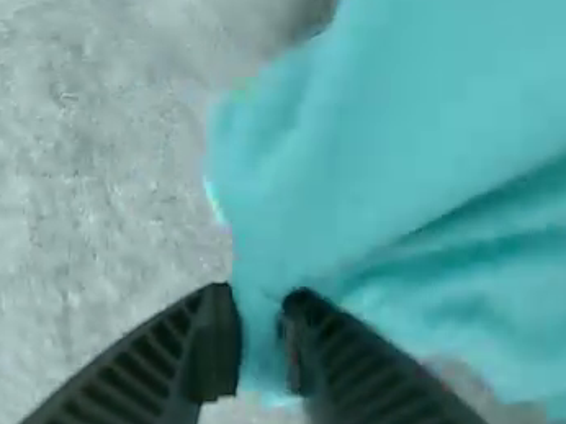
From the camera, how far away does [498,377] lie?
22.4 cm

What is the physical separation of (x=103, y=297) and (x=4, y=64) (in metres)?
0.080

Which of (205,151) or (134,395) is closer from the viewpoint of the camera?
(134,395)

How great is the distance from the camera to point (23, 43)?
22.8 centimetres

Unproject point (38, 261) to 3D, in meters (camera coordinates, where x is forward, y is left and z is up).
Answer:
(0.242, 0.080, -0.016)

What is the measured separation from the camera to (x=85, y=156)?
23.4 centimetres

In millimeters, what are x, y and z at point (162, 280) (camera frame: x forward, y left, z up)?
(242, 39, -22)

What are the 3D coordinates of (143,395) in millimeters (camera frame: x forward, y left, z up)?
(102, 19, -25)

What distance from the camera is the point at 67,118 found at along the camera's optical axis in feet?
0.761

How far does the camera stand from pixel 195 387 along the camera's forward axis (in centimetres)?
11.6

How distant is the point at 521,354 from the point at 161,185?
12.1cm

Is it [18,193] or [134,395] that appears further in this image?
[18,193]

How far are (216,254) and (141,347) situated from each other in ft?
0.412

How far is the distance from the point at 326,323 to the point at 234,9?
132mm

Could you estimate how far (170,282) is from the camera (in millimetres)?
242

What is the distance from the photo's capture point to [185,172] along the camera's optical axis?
0.769 ft

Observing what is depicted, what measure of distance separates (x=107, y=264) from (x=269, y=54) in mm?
85

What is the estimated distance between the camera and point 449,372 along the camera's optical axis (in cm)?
24.1

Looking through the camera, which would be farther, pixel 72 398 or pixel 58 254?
pixel 58 254

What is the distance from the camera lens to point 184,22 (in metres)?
0.225

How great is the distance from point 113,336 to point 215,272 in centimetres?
4.0
